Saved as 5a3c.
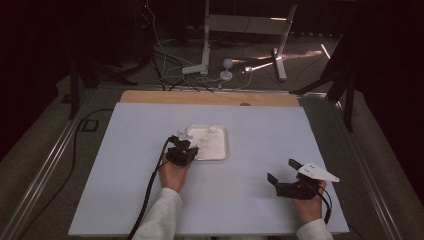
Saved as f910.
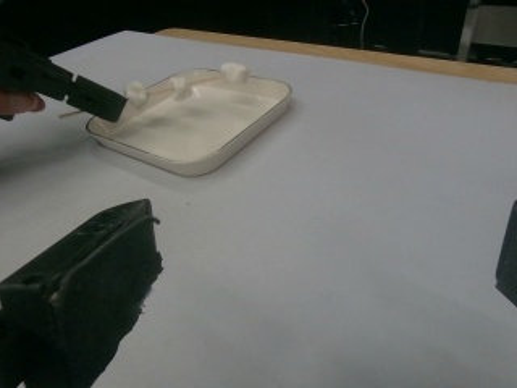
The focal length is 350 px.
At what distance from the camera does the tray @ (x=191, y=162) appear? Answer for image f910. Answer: 26.0 centimeters
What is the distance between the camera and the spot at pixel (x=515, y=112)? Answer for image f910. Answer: 28.4 centimeters
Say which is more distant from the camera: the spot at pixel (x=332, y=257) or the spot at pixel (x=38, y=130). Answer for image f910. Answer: the spot at pixel (x=38, y=130)
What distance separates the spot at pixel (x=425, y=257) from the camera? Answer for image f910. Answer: 18.8 centimeters
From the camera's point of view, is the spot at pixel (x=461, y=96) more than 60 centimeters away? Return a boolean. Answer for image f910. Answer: false
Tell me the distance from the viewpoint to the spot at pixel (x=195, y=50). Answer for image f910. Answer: 51.1 centimeters
